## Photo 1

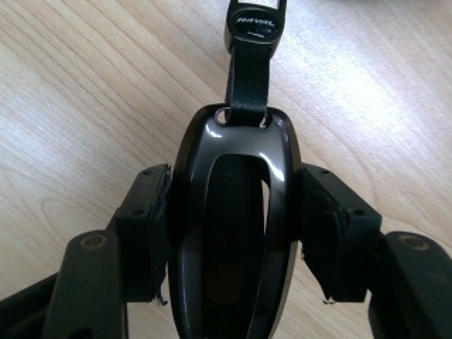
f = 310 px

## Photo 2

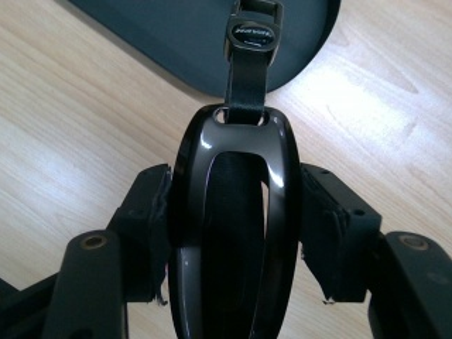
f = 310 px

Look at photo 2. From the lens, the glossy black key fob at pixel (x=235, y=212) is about 0.087 m away.
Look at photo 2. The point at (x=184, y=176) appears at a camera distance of 0.085 m.
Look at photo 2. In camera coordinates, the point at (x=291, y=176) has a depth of 0.088 m.
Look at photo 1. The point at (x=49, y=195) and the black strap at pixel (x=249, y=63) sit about 0.141 m from each other.
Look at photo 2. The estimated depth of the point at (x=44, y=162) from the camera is 0.288 m.
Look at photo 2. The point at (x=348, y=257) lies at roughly 0.074 m from the camera.
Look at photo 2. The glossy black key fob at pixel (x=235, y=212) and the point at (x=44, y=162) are 0.271 m apart.
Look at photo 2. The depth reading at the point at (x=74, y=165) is 0.288 m.
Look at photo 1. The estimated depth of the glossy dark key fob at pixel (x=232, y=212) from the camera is 0.087 m.
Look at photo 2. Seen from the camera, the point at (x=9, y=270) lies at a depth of 0.311 m.
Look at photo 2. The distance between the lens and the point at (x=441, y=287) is 0.056 m.
